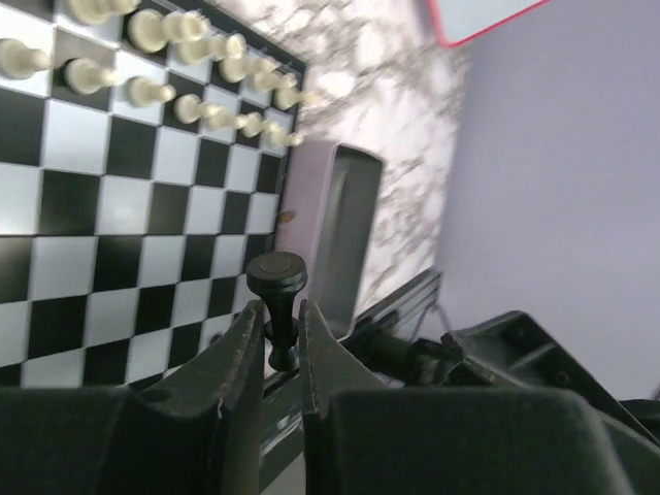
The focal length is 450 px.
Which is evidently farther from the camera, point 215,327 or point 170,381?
point 215,327

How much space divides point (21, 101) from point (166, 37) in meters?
0.080

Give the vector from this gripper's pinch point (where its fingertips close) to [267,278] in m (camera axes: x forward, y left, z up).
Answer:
(-0.021, 0.002, 0.012)

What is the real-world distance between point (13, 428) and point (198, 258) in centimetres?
27.9

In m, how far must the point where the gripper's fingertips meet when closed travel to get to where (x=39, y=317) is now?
0.145

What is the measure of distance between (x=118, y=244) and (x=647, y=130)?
787mm

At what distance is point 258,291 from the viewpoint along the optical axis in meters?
0.130

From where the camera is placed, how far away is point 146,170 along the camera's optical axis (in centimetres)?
24.8

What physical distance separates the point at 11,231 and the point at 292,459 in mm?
445

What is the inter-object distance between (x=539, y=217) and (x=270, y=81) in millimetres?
654

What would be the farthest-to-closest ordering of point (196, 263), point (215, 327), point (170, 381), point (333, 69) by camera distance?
point (333, 69)
point (215, 327)
point (196, 263)
point (170, 381)

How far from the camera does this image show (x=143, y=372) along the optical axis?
28.2 cm

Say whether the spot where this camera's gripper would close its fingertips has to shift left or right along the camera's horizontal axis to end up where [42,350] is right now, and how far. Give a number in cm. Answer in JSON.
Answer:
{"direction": "left", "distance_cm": 13.1}

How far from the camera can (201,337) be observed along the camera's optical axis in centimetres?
32.3

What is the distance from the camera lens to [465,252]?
34.75 inches

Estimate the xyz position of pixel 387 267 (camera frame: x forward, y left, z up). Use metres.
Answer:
(0.676, -0.085, -0.030)

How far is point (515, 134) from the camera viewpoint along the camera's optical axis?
80.3 cm

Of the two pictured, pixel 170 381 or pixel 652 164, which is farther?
pixel 652 164

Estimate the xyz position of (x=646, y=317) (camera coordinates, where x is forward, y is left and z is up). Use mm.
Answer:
(759, -520, -115)

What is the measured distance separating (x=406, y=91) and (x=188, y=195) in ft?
1.300

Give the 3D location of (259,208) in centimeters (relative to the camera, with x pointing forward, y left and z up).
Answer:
(34.7, 5.5, 3.0)

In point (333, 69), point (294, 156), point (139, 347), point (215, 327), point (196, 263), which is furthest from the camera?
point (333, 69)

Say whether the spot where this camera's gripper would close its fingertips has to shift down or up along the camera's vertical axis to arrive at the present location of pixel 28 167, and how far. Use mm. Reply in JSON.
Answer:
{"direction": "up", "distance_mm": 57}

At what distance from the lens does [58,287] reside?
21.8 centimetres

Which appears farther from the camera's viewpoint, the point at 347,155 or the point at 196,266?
the point at 347,155

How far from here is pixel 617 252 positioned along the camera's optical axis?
0.762 m

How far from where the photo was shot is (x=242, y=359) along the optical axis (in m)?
0.092
